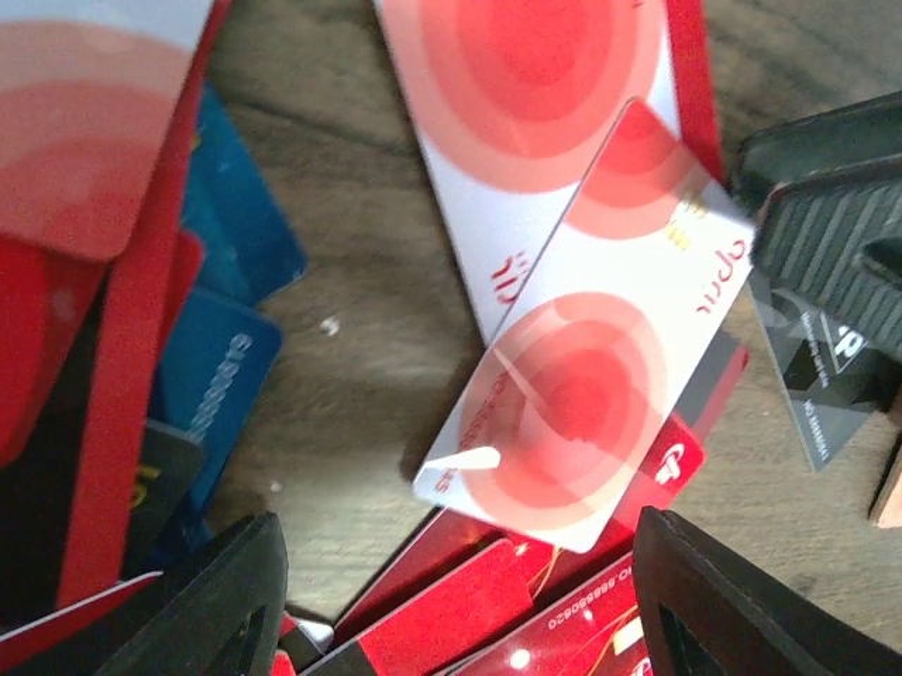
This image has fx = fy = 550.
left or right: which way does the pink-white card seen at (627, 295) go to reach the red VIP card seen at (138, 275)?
left
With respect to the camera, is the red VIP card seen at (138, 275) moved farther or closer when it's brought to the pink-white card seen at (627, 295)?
farther
